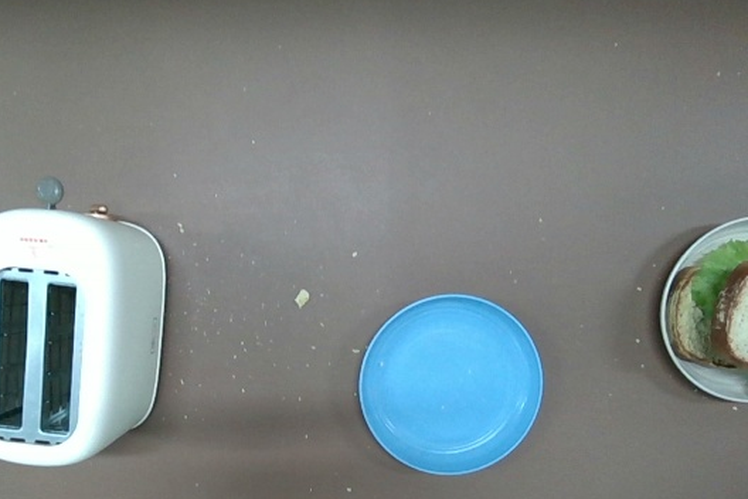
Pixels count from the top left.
- Which side of the frame should the arm head for if it wants to avoid the lettuce: right or left?
[1] right
[2] left
- 2
- Suppose a robot must pull the lettuce, not push it, so it ends up further off-centre in the image. Which side of the lettuce should the gripper hold, right or left?
[1] left
[2] right
- 2
